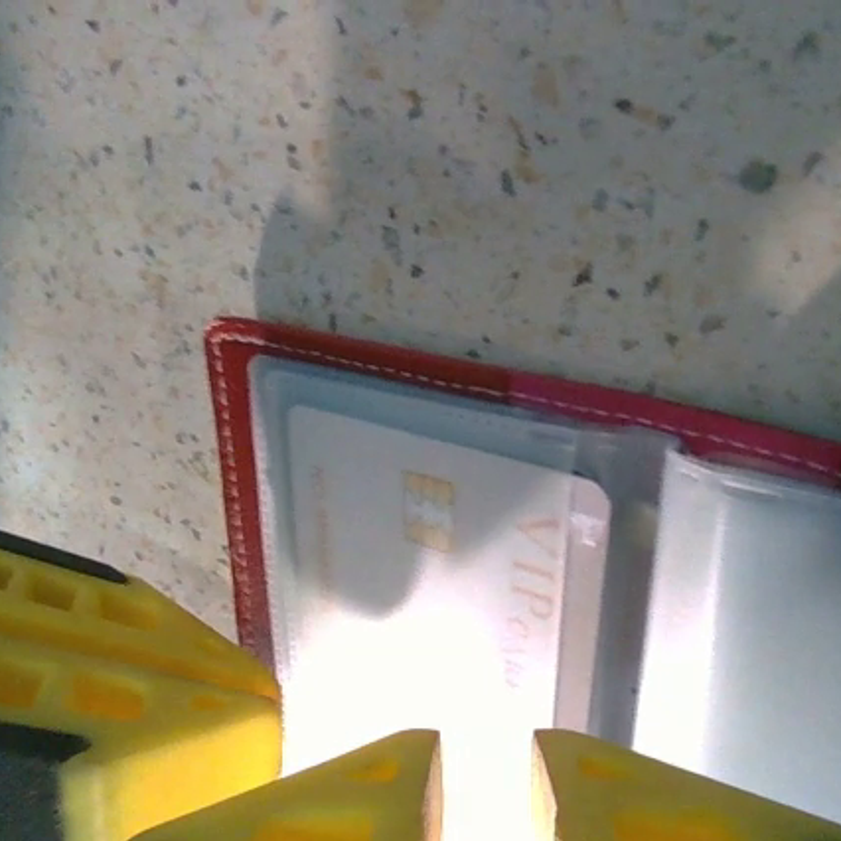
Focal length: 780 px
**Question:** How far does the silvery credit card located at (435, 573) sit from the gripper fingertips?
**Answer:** ~1.3 in.

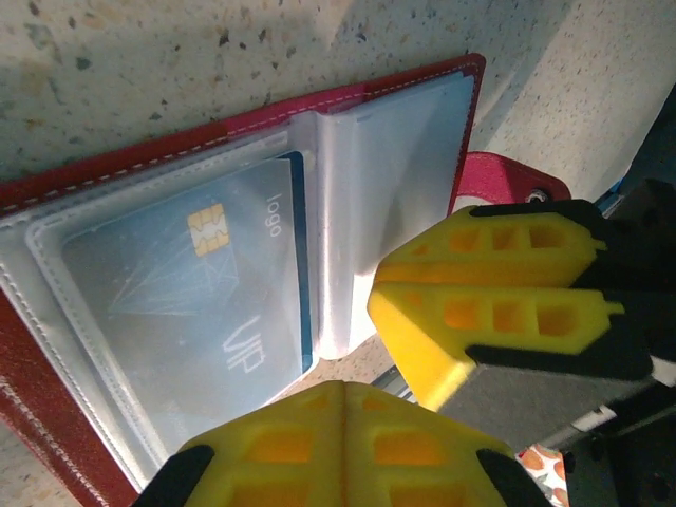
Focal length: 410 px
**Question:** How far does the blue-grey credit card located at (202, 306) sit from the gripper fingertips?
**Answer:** ~1.6 in.

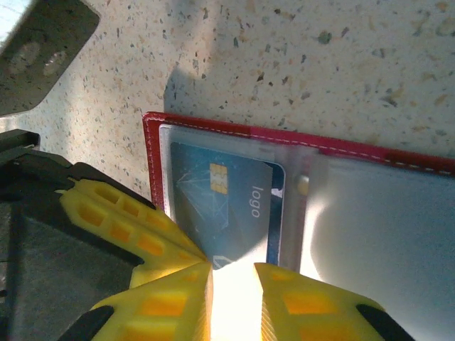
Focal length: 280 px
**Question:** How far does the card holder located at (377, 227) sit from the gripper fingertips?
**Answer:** ~1.9 in.

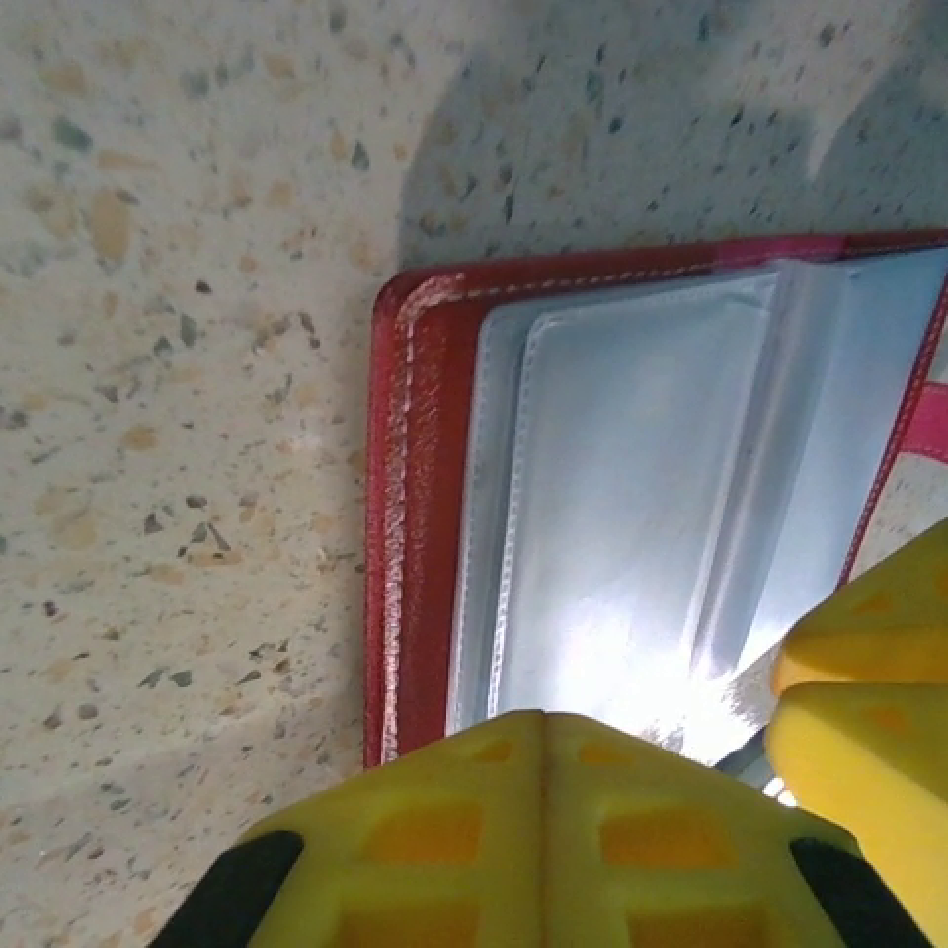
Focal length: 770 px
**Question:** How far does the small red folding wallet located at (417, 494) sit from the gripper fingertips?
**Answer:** ~1.4 in.

